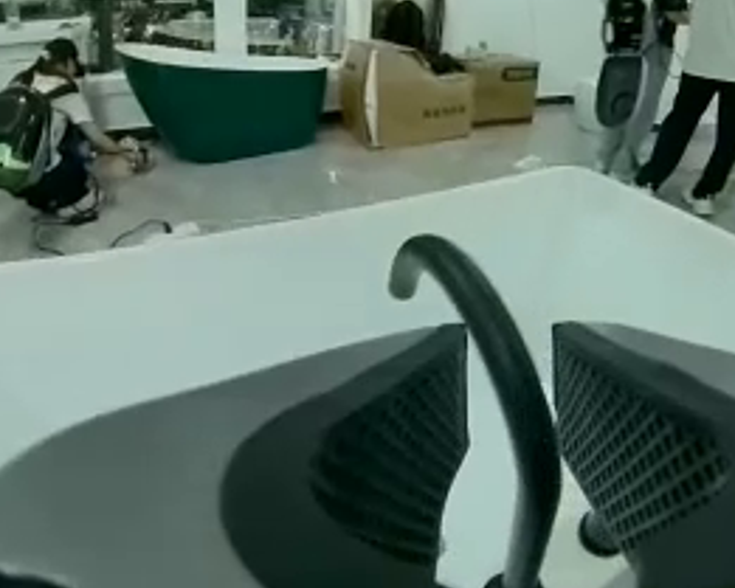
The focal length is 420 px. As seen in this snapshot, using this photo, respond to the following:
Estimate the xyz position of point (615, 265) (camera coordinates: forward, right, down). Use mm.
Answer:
(936, 586, -35)

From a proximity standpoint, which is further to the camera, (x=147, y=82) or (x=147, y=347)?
(x=147, y=82)

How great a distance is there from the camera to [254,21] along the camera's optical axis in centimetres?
264.6

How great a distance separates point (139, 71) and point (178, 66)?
0.795 ft

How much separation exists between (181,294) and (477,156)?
86.94 inches

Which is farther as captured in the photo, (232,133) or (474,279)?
(232,133)

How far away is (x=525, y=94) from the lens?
2.98m

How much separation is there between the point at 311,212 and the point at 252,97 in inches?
32.09

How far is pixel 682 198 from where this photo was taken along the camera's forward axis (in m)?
1.89

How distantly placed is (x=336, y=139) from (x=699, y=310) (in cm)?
250.1

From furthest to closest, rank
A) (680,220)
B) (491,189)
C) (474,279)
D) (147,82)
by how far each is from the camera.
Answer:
(147,82), (491,189), (680,220), (474,279)

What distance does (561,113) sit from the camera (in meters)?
3.42

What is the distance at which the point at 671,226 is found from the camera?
0.78m

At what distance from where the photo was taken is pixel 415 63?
7.769 feet

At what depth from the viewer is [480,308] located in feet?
0.70

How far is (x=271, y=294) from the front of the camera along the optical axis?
89.0cm

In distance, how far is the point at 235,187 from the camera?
87.73 inches

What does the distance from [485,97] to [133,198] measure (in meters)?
2.38

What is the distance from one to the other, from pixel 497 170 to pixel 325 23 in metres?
1.75

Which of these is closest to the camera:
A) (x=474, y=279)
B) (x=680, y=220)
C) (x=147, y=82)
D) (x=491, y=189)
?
(x=474, y=279)

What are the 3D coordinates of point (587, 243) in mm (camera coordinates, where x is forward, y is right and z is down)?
(1005, 552, -103)

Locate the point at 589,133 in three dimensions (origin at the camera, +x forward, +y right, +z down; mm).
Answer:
(2965, 1780, -1227)
